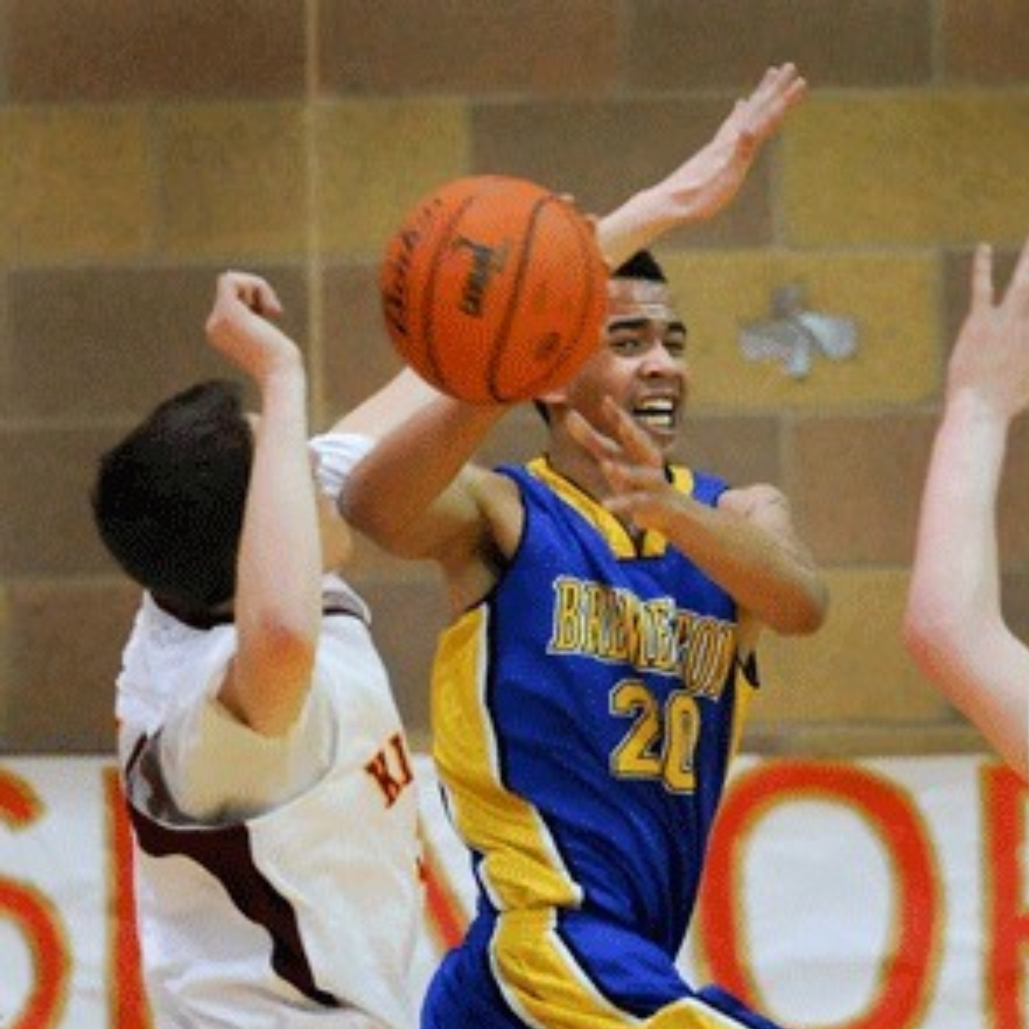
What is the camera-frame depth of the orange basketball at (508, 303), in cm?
750.8
